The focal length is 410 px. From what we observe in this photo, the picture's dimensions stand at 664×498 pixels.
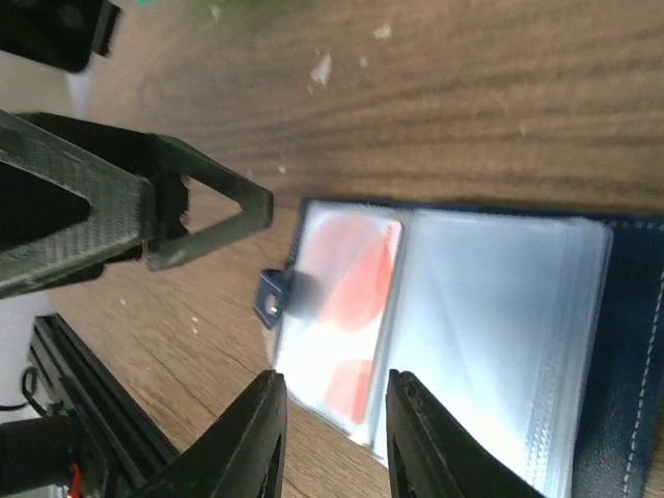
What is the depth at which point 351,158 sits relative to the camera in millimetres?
202

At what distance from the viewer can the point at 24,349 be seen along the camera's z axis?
0.62m

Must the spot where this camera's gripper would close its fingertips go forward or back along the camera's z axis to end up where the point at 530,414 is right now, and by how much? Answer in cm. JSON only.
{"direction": "forward", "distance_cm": 2.3}

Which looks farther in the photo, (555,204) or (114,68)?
(114,68)

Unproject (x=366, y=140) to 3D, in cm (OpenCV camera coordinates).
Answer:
(1.8, -5.2, 19.6)

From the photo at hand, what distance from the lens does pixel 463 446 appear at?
0.06 meters

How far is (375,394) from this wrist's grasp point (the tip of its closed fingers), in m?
0.07

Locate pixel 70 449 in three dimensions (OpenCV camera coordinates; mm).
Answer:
(-244, 189, 376)

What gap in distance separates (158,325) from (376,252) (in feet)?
0.76

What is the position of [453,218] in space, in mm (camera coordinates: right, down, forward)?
(45, -11, 146)

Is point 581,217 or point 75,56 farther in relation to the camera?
point 75,56

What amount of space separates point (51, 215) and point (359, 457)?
0.16 meters

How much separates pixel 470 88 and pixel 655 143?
2.65 inches

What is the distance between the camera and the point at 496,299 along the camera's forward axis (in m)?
0.13

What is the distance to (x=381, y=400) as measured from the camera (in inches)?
6.28

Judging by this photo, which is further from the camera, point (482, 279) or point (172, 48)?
point (172, 48)

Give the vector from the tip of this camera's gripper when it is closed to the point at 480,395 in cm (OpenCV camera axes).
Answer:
(4.7, 1.3, 3.5)

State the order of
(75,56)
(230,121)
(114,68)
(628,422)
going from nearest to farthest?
(628,422)
(75,56)
(230,121)
(114,68)

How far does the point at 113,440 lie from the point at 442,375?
338 millimetres

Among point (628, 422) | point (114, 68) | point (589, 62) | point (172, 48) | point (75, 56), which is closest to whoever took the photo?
point (628, 422)

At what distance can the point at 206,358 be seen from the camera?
0.27m

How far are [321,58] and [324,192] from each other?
8.0 centimetres

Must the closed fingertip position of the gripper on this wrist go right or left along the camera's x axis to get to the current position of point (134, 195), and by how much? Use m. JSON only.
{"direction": "left", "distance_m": 0.052}

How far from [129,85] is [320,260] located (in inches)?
15.58

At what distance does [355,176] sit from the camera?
198mm

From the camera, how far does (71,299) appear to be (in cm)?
49.9

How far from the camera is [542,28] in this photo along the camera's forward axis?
0.14 m
